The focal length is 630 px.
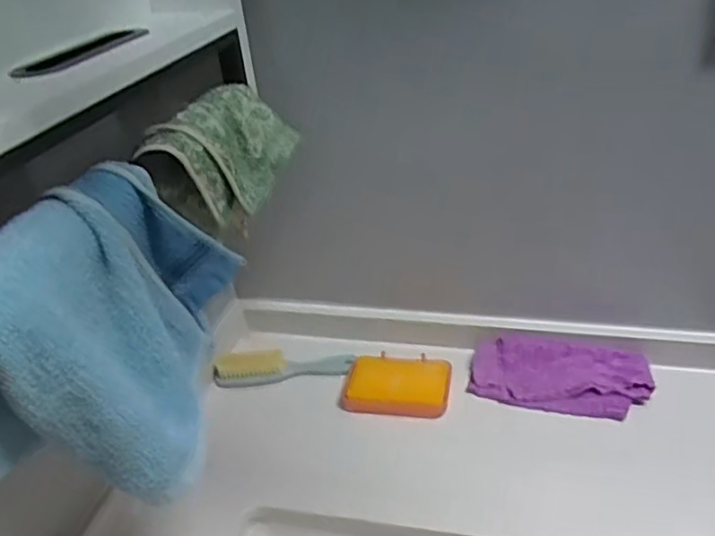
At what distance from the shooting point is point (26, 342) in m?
0.339

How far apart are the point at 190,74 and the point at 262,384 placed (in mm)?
344

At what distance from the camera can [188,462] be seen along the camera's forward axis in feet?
1.393

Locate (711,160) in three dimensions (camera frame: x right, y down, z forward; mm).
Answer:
(361, -109, 631)

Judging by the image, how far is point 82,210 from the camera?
1.285 ft

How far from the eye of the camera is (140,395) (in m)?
0.401

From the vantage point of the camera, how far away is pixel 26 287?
1.132 ft

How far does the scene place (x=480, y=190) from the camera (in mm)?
780

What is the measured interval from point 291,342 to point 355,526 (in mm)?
272

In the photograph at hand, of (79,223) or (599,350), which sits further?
(599,350)

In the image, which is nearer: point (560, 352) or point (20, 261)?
point (20, 261)

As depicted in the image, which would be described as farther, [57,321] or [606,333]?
[606,333]

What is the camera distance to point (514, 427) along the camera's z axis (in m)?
0.658

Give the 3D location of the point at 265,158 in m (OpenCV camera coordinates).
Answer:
(-0.084, -0.100, 0.582)

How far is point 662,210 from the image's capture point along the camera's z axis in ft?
2.323

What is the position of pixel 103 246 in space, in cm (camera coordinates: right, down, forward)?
(-15.5, -1.3, 39.3)

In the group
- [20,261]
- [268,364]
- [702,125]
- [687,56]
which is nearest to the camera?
[20,261]

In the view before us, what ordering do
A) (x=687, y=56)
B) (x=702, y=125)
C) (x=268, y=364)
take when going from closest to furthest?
1. (x=702, y=125)
2. (x=687, y=56)
3. (x=268, y=364)

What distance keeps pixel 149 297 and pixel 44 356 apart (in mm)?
89

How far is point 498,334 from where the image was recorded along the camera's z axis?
28.35 inches

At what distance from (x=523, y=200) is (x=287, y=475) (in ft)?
1.392

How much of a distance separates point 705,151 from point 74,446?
0.606 meters

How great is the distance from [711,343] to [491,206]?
30.0 centimetres
